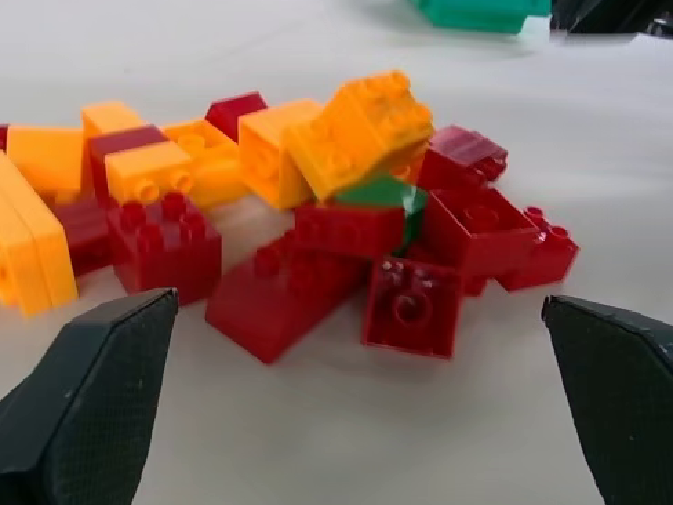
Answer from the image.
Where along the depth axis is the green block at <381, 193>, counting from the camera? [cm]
I'd say 19.5 cm.

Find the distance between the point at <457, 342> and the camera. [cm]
Roughly 19.5 cm from the viewpoint.

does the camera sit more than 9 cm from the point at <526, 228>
Yes

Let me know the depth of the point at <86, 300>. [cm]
Approximately 18.8 cm.

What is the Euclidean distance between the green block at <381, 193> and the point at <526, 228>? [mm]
Somewhere around 53 mm.

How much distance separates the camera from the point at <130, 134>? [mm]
225 mm, roughly.

